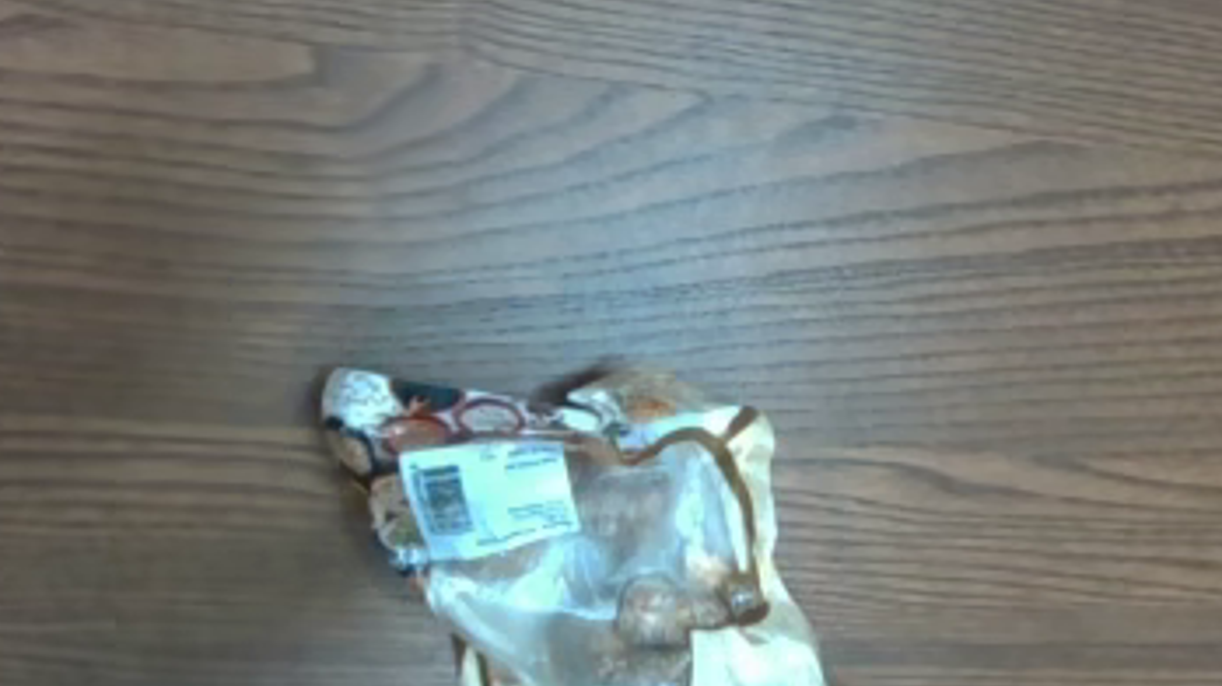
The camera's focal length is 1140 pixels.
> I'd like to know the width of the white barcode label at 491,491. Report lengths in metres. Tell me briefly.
The real-world width of the white barcode label at 491,491 is close to 0.047 metres.
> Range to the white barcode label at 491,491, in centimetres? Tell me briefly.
The white barcode label at 491,491 is at a depth of 34.8 centimetres.
